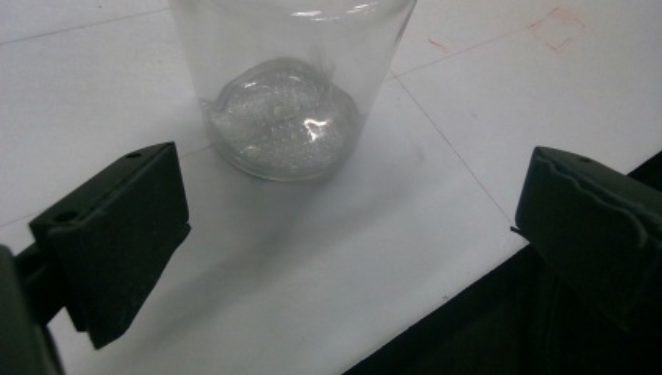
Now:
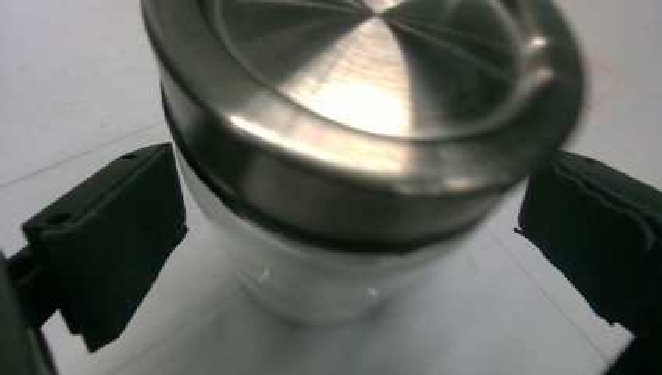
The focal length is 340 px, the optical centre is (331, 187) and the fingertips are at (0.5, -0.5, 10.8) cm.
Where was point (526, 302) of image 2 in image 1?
[461, 188]
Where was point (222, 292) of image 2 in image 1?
[192, 146]
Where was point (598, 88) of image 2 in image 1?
[565, 34]
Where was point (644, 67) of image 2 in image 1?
[610, 23]
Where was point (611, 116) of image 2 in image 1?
[571, 57]
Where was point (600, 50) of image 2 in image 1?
[573, 4]
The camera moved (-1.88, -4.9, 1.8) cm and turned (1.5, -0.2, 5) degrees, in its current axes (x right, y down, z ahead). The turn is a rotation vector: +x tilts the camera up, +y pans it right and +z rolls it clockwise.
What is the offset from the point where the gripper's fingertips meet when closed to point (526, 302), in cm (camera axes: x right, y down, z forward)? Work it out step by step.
Same point in image 1: (461, 188)
Lens distortion: small
With the camera's turn undone = (461, 188) rotated by (-1.5, 0.2, -5) degrees = (462, 185)
Shift in y = 185 - 302 = -117 px
Pixels from centre = 185 - 187 = -2 px
Depth = (focal length * move down - pixels from centre * move ahead) / shift = (340 * (-4.9) - (-2) * 1.8) / (-117) = (-1666 - (-3.6)) / (-117) = -1662.4 / (-117) = 14.2 cm
Right of the camera = (x - centre x) * depth / focal length = (526 - 331) * 14.2 / 340 = 8.1 cm
Down from the camera = (y - centre y) * depth / focal length = (302 - 187) * 14.2 / 340 = 4.8 cm
Offset = (right, down, depth) - fingertips = (8.1, 4.8, 14.2) - (0.5, -0.5, 10.8) = (7.6, 5.3, 3.4) cm
If I closed now, would that point be between the fingertips? no
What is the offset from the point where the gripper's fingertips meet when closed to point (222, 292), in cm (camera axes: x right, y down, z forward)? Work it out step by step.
Same point in image 1: (192, 146)
Lens distortion: small
With the camera's turn undone = (192, 146) rotated by (-1.5, 0.2, -5) degrees = (191, 167)
Shift in y = 167 - 292 = -125 px
Pixels from centre = 167 - 187 = -20 px
Depth = (focal length * move down - pixels from centre * move ahead) / shift = (340 * (-4.9) - (-20) * 1.8) / (-125) = (-1666 - (-36)) / (-125) = -1630 / (-125) = 13.0 cm
Right of the camera = (x - centre x) * depth / focal length = (222 - 331) * 13.0 / 340 = -4.2 cm
Down from the camera = (y - centre y) * depth / focal length = (292 - 187) * 13.0 / 340 = 4.0 cm
Offset = (right, down, depth) - fingertips = (-4.2, 4.0, 13.0) - (0.5, -0.5, 10.8) = (-4.7, 4.5, 2.2) cm
If I closed now, would that point be between the fingertips? no
